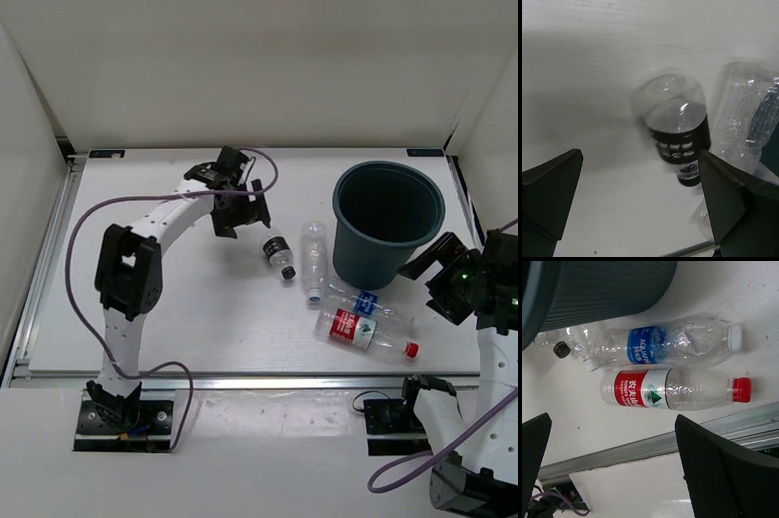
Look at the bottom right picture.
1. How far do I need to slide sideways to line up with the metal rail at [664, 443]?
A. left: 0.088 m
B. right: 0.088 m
B
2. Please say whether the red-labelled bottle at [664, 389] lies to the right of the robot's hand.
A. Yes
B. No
A
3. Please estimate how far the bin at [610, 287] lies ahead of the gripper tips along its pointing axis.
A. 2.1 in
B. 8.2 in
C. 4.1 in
C
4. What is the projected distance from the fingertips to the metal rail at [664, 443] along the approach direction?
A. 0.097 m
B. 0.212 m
A
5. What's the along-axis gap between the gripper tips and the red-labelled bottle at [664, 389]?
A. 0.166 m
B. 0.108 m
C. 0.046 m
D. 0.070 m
B
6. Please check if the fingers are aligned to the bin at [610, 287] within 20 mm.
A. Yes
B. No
B
